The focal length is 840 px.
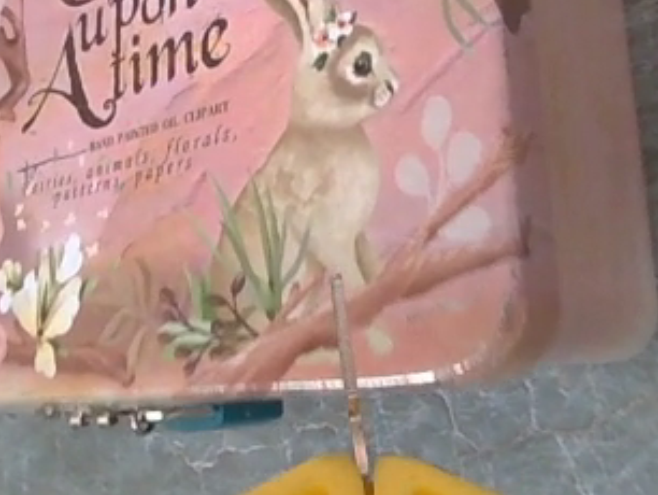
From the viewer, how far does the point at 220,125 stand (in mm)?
174

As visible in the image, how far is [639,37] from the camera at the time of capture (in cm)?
20.7

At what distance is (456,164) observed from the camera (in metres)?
0.139

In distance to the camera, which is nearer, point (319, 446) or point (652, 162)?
point (652, 162)

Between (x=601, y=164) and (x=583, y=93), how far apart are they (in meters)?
0.016

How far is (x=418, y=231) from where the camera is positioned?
14.2 centimetres

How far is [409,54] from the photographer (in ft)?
0.480

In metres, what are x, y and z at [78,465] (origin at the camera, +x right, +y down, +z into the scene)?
(-0.093, 0.081, 0.324)

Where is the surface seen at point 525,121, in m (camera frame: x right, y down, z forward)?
(0.033, -0.021, 0.137)

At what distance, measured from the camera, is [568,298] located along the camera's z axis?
14.3cm

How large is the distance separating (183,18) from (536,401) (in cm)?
12.8

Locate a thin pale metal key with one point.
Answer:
(353, 394)

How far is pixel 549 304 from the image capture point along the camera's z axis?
138 mm

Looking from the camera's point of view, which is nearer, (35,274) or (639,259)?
(639,259)

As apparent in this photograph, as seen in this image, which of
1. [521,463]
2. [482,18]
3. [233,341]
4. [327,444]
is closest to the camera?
[482,18]

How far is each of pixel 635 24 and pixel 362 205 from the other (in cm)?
10.5

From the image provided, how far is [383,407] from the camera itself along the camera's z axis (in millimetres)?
244

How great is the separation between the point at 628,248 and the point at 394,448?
0.095m
